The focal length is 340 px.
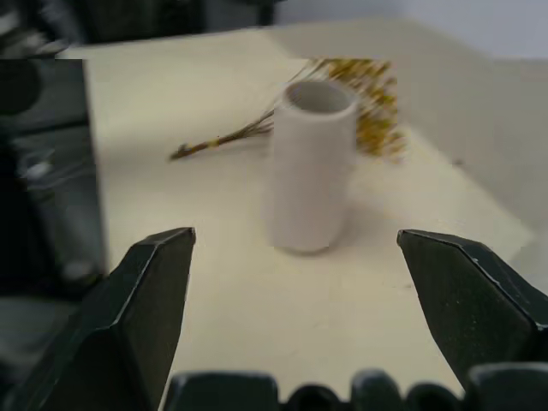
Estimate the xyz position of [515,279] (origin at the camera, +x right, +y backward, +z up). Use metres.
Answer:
(0.049, -0.066, -0.015)

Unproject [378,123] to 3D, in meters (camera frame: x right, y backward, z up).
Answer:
(0.139, -0.429, 0.103)

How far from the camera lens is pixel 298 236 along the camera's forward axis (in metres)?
0.29

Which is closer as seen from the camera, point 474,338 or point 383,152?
point 474,338

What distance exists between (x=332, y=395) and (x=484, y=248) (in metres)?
0.05

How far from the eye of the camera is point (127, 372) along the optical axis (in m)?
0.06

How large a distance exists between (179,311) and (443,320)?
6.6 cm

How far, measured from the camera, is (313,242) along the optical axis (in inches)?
11.65

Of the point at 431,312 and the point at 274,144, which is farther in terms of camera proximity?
the point at 274,144

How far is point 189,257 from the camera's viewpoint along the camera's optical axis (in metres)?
0.10

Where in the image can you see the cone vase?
[309, 167]

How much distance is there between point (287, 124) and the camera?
23.4cm

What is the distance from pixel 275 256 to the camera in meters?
0.31

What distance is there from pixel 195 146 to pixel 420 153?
0.921 feet

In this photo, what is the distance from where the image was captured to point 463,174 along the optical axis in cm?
41.1

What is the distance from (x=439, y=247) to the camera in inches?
3.26

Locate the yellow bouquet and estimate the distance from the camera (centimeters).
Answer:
[368, 103], 41.7 centimeters

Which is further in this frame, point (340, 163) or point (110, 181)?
point (110, 181)

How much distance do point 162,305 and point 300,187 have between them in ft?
0.64
